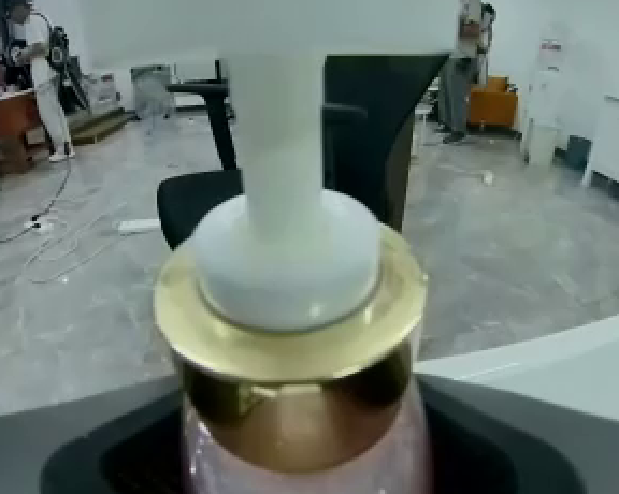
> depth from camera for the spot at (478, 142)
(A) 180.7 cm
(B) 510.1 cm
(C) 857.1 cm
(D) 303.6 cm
D
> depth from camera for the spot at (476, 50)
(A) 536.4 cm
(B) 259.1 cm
B
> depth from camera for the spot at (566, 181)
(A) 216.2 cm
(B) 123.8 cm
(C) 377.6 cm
A
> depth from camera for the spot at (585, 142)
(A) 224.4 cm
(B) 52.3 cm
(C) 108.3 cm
A
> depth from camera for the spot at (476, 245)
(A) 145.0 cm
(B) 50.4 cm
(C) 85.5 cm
A
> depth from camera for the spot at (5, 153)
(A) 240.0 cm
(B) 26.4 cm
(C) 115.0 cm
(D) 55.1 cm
A
